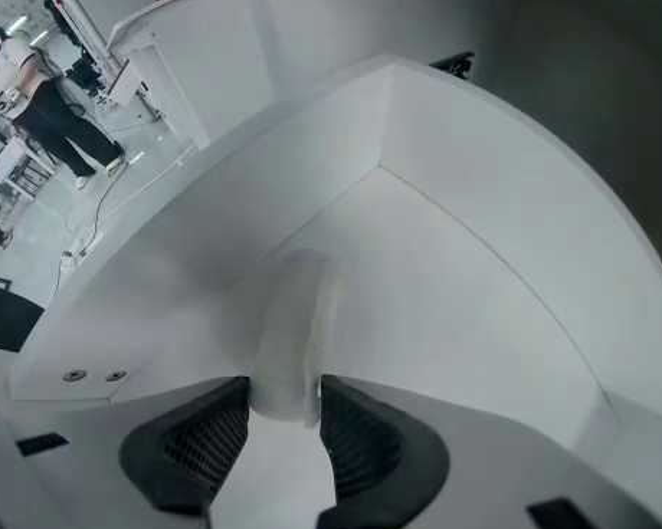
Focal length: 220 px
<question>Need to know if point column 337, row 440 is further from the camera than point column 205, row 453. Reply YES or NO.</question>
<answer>YES</answer>
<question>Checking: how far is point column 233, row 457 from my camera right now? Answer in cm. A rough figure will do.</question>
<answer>about 8 centimeters</answer>
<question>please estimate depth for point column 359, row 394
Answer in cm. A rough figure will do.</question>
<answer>about 8 centimeters</answer>
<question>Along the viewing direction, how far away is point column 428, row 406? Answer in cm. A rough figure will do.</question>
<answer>about 7 centimeters</answer>
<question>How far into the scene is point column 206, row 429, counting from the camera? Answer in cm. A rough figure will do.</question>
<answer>about 6 centimeters</answer>
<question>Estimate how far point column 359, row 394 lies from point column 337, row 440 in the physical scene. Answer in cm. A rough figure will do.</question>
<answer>about 3 centimeters</answer>
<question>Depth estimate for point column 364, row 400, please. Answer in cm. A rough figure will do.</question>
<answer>about 8 centimeters</answer>
